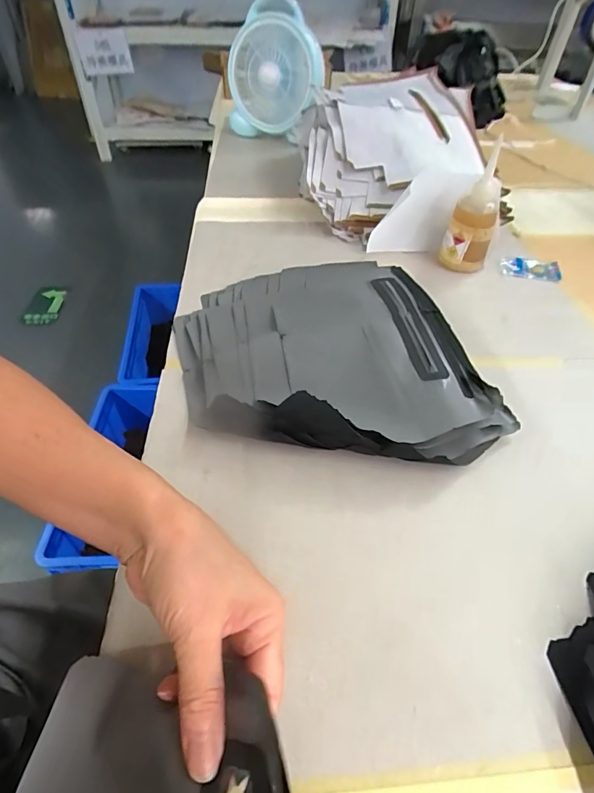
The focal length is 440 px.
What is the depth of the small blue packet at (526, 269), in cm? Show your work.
Edges: (499, 265), (561, 273)
Physical size ≈ 9.3 cm
Size in pixels = √((561 - 499)² + (273 - 265)²) = 63 px
Distance = focal length × physical size / size in pixels = 440 × 9.3 / 63 = 65.0 cm
